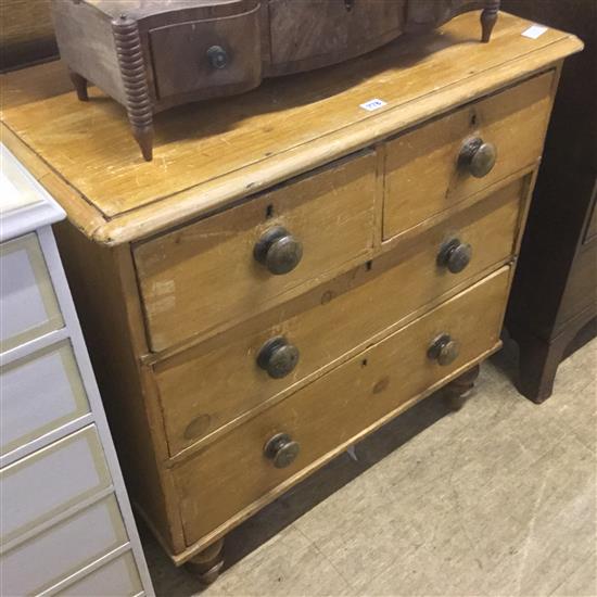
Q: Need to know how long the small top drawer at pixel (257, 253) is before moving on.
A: About 1.2 feet
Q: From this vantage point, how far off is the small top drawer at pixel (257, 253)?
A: About 5.0 feet
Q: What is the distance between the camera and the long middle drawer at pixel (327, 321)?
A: About 5.7 feet
